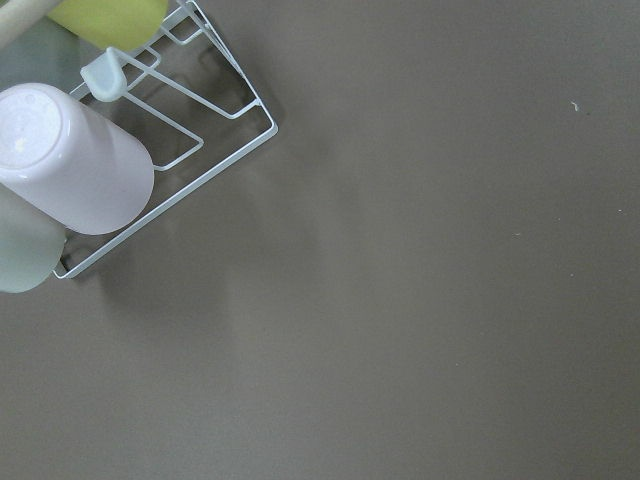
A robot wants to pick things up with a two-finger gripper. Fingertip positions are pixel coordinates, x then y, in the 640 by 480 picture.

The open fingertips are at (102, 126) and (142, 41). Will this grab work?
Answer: Yes

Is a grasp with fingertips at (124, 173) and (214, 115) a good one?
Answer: No

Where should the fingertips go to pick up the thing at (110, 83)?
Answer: [[109, 115], [162, 70]]

